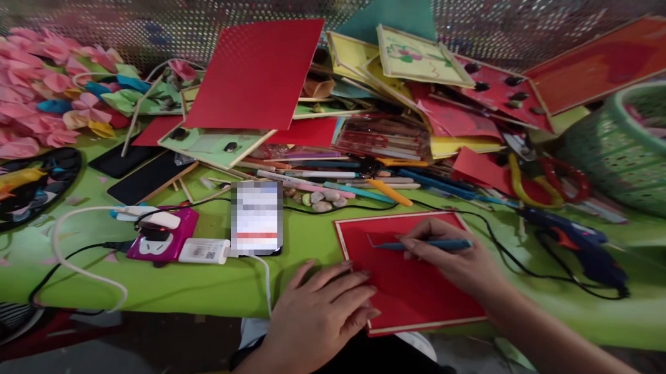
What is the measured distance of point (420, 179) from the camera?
371 mm

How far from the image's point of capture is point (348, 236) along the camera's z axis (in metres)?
0.30

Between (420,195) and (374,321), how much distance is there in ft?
0.83

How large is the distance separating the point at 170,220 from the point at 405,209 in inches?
13.67

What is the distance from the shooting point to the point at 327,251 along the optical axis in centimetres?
27.9

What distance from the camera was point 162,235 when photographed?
0.680 feet

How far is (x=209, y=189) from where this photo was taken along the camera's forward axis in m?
0.30

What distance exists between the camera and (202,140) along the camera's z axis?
29.7cm

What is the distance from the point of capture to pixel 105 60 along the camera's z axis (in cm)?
34.2

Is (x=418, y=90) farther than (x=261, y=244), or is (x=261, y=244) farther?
(x=418, y=90)

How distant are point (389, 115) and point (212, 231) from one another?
0.40 metres

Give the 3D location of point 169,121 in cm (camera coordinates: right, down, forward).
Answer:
(-33.9, -18.2, 36.4)

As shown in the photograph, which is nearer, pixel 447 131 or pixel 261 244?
pixel 261 244

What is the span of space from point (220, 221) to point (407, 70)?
41.2cm

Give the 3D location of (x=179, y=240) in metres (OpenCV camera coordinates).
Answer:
(-0.202, 0.094, 0.220)

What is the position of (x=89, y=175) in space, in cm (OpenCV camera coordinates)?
(-43.2, -3.0, 27.5)

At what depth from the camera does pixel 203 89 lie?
31.2 cm

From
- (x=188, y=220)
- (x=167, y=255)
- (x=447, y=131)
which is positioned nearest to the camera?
(x=167, y=255)

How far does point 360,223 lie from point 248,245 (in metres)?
0.17

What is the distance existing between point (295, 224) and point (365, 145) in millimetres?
224

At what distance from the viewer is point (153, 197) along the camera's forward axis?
0.882ft

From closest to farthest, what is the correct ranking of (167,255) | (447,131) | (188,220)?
1. (167,255)
2. (188,220)
3. (447,131)
